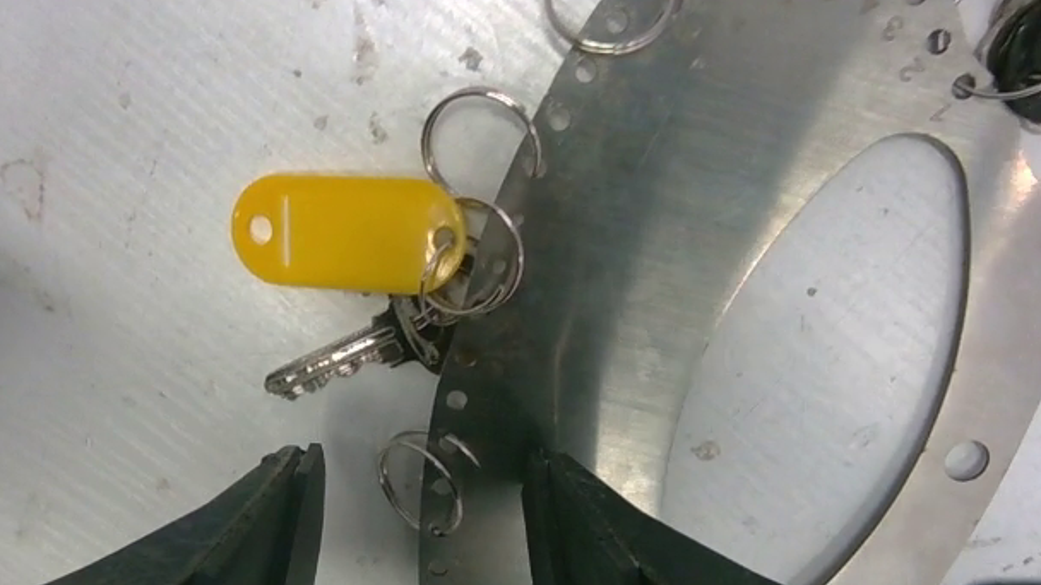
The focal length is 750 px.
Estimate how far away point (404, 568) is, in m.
0.174
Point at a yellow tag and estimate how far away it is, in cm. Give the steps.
Pixel: (327, 230)
Endpoints: (233, 229), (466, 238)
Apparent size = √((466 - 233)² + (238 - 229)²) = 233 px
Actual size ≈ 4.7 cm
Depth = focal length × actual size / apparent size = 750 × 4.7 / 233 = 15.1 cm
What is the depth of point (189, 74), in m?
0.145
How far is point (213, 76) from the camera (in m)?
0.145
